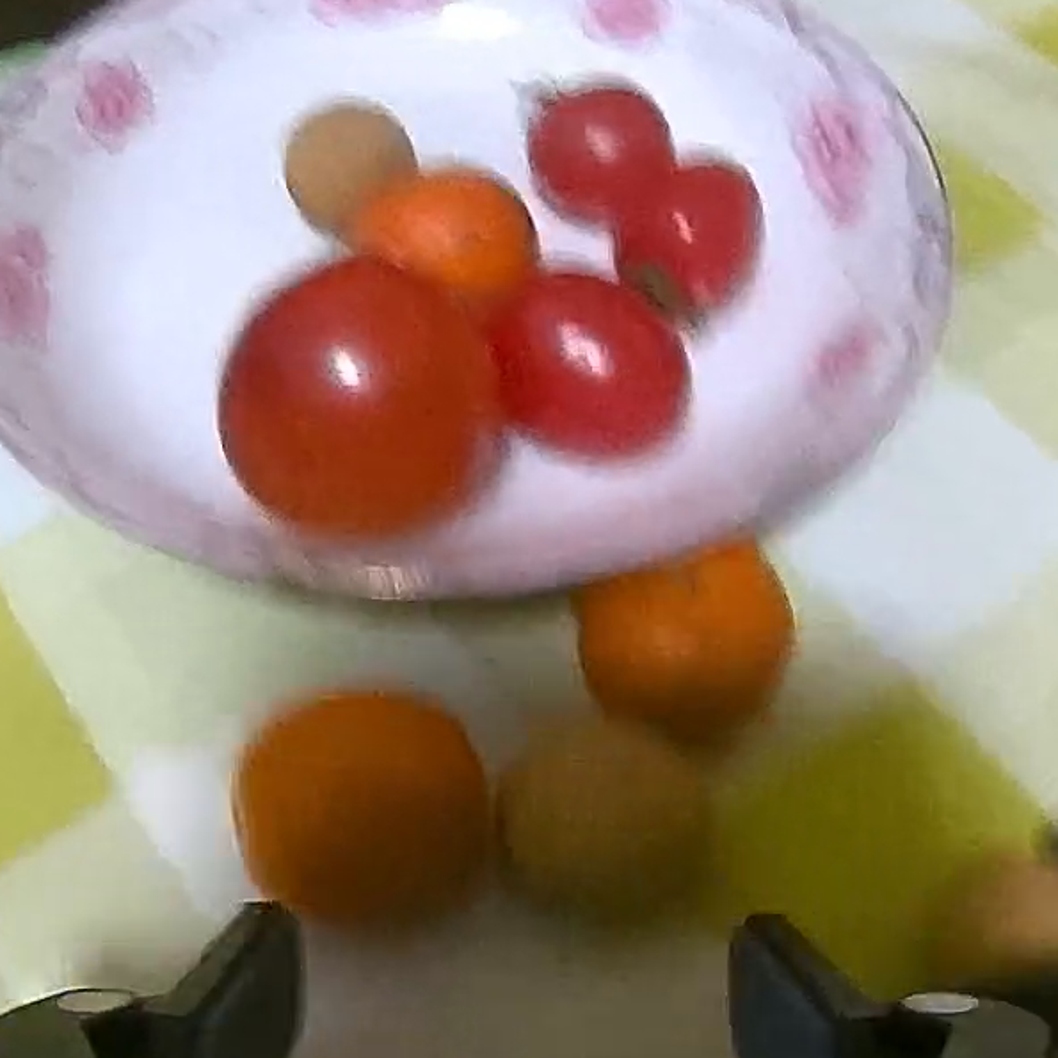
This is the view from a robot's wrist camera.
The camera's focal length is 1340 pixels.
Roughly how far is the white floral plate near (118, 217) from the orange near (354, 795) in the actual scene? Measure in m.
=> 0.139
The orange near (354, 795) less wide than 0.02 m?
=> No.
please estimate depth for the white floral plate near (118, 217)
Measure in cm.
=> 23.9
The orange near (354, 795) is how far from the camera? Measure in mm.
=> 162
